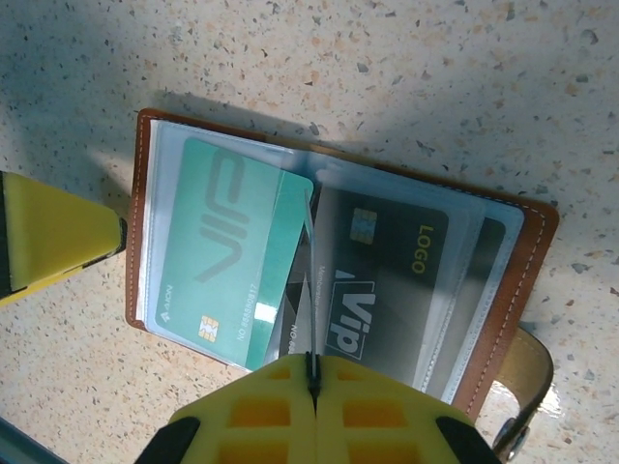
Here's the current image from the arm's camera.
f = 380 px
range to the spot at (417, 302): 11.9cm.
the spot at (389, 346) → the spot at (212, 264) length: 7.7cm.
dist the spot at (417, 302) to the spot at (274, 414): 6.5cm.
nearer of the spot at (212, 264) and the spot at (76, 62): The spot at (212, 264).
